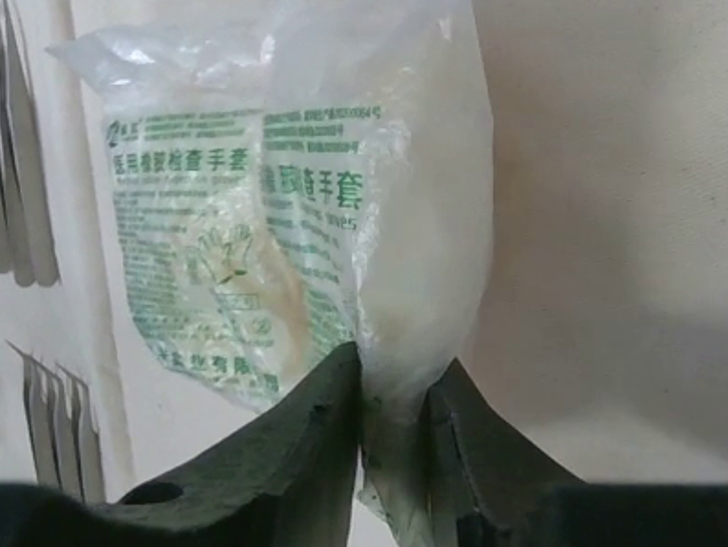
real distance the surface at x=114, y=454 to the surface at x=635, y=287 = 0.276m
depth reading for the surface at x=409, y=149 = 0.122m
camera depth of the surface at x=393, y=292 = 0.126m
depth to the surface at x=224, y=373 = 0.212m
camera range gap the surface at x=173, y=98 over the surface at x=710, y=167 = 0.090m
